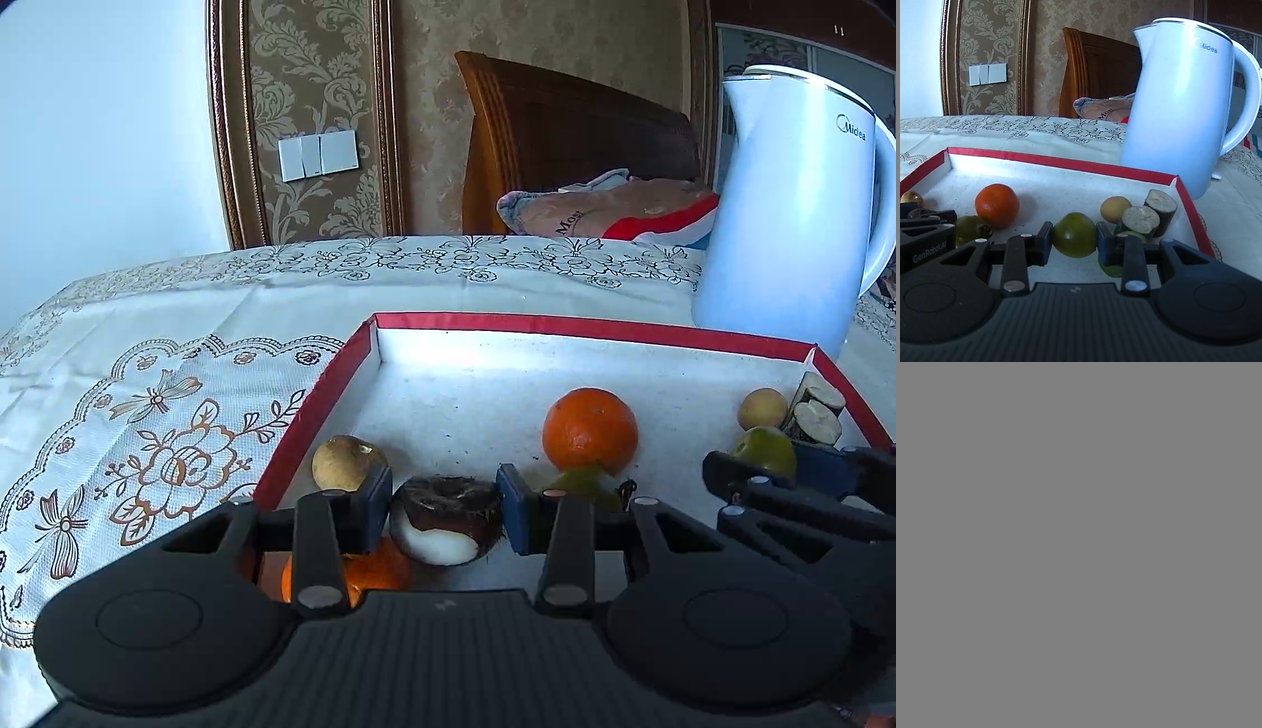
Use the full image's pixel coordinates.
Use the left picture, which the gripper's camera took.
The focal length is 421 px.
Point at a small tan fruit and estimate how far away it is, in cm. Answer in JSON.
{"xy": [345, 463], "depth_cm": 16.7}
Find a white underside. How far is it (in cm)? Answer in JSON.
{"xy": [442, 547], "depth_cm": 12.4}
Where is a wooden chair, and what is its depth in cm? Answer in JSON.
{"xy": [560, 140], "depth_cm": 111.9}
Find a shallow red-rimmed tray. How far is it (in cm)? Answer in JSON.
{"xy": [560, 324], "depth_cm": 24.4}
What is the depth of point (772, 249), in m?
0.223
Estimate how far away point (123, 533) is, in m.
0.154
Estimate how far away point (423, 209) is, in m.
1.069
